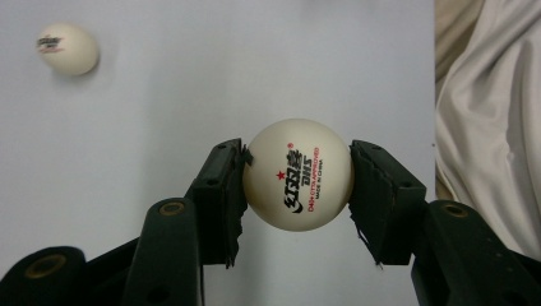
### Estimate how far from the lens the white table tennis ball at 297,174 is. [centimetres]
7.9

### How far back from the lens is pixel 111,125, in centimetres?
23.6

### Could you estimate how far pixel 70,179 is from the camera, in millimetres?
232

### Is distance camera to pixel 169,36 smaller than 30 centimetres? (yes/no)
Yes.

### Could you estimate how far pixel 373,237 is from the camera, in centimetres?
8.0

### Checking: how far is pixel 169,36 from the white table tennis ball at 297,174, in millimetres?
220

